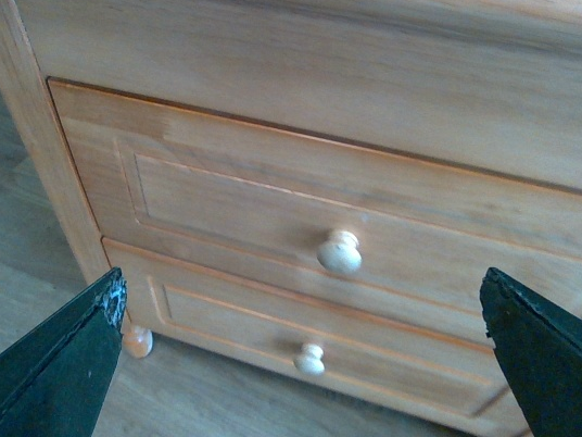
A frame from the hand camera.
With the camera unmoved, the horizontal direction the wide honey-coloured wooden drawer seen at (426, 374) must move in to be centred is left.
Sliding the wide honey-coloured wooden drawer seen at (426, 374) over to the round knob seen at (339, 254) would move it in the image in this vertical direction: up.
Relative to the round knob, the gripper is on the left.
